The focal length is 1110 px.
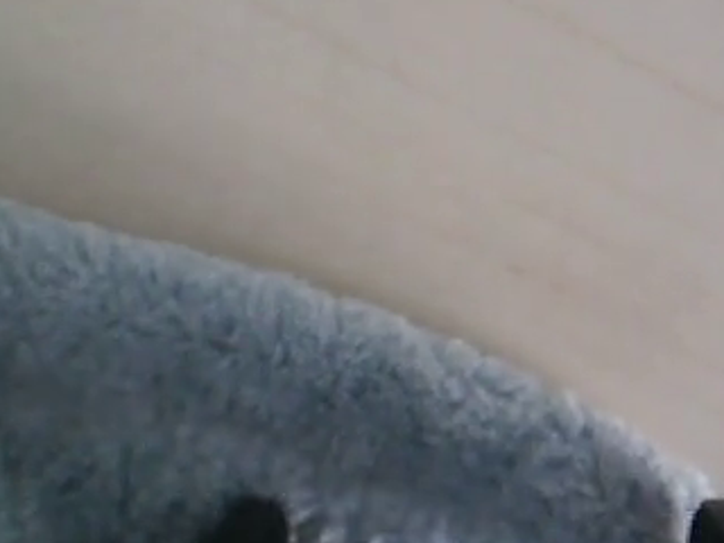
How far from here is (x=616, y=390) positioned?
12.8 cm

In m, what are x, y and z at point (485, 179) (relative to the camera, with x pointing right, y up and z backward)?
(0.013, 0.010, -0.120)

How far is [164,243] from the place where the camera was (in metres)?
0.114

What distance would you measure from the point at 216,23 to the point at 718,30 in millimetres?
53

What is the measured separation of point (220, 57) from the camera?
113 millimetres

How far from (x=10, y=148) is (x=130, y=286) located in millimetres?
18

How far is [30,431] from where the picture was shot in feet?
0.377

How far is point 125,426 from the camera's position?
4.55 inches

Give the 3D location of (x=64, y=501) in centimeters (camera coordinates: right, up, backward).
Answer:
(-2.9, -2.3, -11.7)

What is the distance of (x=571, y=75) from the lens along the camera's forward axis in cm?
11.7

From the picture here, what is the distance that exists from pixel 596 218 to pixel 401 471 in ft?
0.115

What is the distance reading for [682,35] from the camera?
0.117 m

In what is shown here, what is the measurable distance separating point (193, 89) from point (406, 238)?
27 mm

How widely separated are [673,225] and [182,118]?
54 millimetres

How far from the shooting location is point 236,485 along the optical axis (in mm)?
119

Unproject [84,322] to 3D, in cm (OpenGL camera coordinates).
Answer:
(-2.6, -0.5, -11.1)

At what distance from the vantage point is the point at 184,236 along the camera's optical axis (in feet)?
0.387
